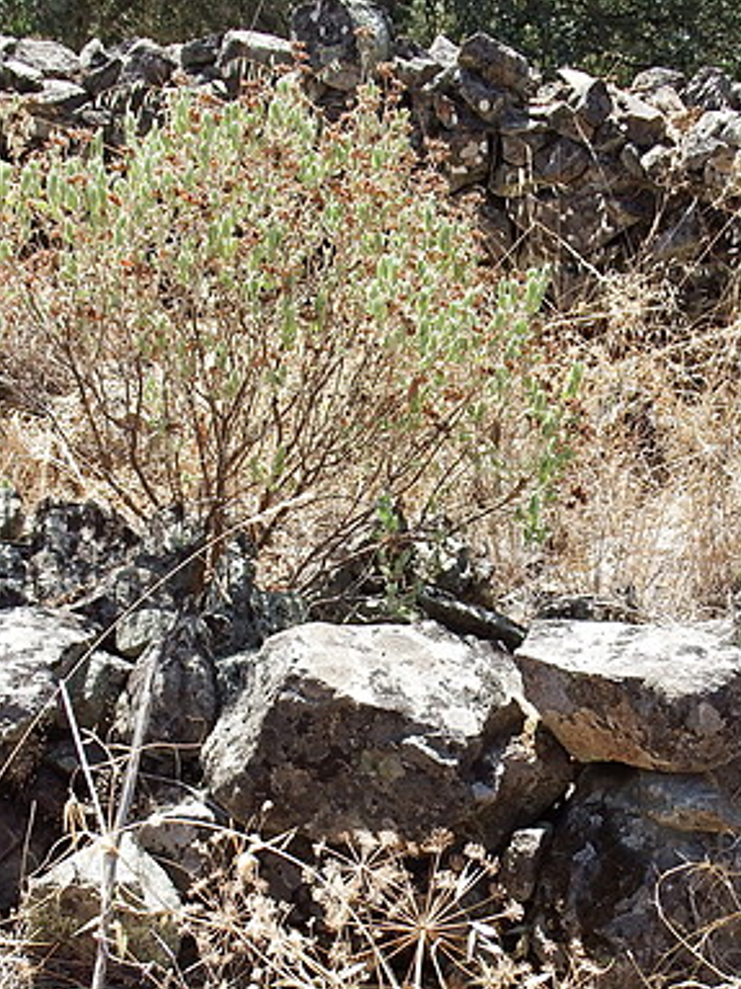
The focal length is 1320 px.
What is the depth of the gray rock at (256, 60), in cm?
627.7
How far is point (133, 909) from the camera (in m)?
2.264
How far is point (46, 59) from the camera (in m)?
7.160
